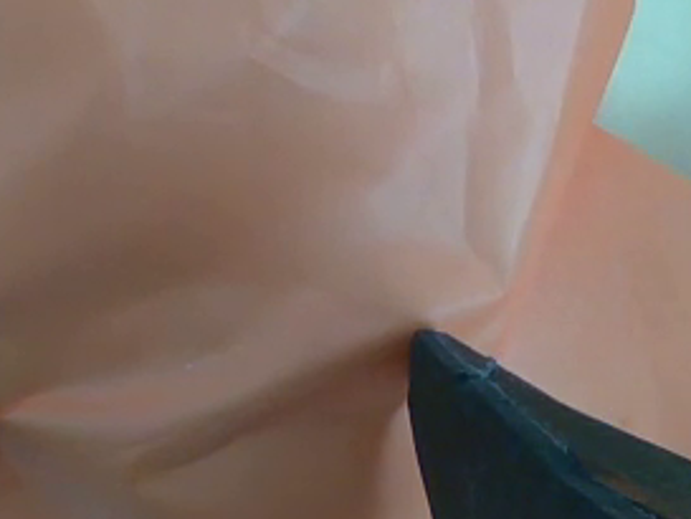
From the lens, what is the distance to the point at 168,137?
0.138 m

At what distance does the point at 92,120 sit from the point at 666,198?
0.103 meters

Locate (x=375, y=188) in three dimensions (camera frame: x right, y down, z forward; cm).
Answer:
(0.4, -1.0, 14.8)

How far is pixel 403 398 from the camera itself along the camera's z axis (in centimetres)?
15.8

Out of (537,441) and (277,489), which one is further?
(277,489)

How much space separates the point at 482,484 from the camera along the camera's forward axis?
119 mm

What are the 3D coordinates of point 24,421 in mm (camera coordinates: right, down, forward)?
(-47, 24, 142)

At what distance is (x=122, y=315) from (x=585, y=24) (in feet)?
0.284

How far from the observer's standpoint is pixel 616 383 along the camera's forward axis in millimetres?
183

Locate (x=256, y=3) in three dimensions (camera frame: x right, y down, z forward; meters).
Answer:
(-0.013, -0.036, 0.139)

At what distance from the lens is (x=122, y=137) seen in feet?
0.446

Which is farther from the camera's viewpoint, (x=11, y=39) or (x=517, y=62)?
(x=517, y=62)

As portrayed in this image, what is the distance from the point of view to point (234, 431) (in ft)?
0.489

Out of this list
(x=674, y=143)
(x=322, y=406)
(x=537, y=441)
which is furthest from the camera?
(x=674, y=143)

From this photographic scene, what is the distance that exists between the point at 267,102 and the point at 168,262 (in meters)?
0.027

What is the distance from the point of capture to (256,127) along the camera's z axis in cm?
14.1

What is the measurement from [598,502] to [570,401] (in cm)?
9.2

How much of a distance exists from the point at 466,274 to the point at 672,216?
0.157ft

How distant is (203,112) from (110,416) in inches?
1.83

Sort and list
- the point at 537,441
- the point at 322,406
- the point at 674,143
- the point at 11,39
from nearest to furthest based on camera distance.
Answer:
the point at 537,441 → the point at 11,39 → the point at 322,406 → the point at 674,143

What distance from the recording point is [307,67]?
0.142 metres

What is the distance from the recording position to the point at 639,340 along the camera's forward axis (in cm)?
18.4
